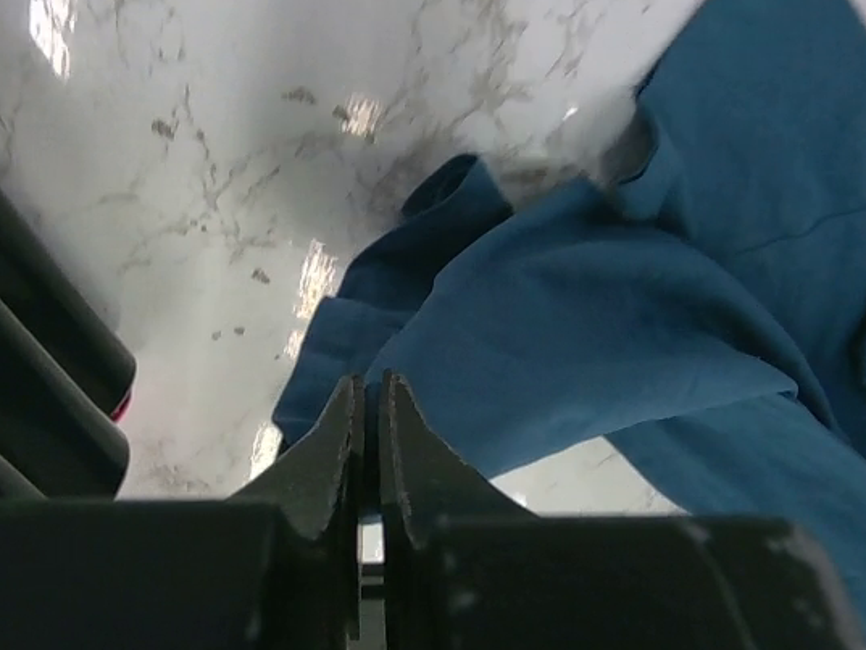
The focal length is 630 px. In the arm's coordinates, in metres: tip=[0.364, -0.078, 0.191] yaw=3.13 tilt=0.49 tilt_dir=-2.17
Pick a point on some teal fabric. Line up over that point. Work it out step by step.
Teal fabric: at (687, 316)
Where the gripper would land: (271, 182)
Error right in the image ≈ 0.198 m
Error up in the image ≈ -0.068 m
Image right, in the arm's axes = (cos(yaw), sin(yaw)) = (cos(3.13), sin(3.13)) = (-1.000, 0.012)
Image up, in the arm's axes = (-sin(yaw), cos(yaw)) = (-0.012, -1.000)
Move = error right × image right + error up × image up = 0.198 × (-1.000, 0.012) + (-0.068) × (-0.012, -1.000) = (-0.197, 0.070) m
Goal = tip + move = (0.364, -0.078) + (-0.197, 0.070) = (0.167, -0.008) m
Length of the move = √((-0.197)² + 0.070²) = 0.209 m
Lined up already (within 0.02 m)? 0.209 ≥ 0.02, so no
